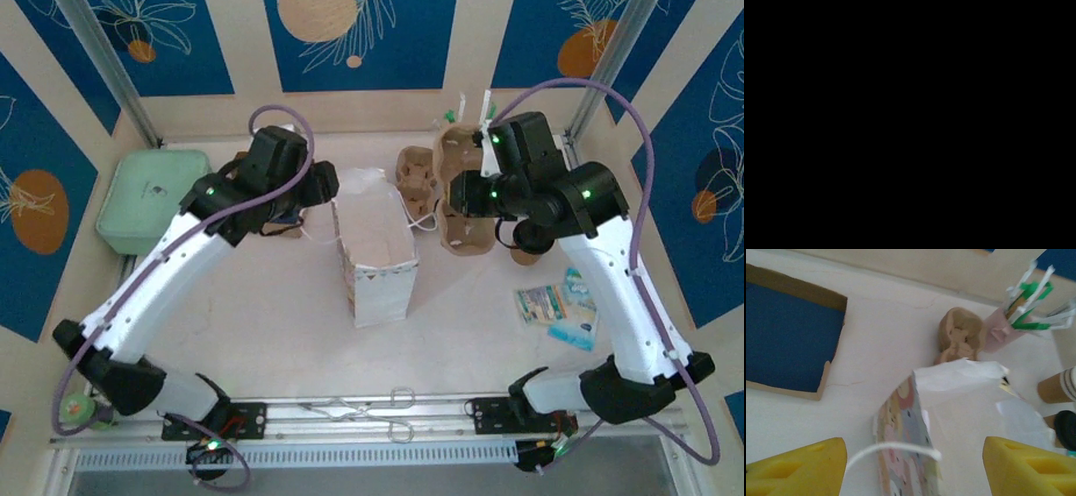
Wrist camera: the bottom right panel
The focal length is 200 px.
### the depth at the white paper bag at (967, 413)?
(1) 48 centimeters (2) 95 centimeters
1

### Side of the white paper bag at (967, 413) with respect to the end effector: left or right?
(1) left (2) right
2

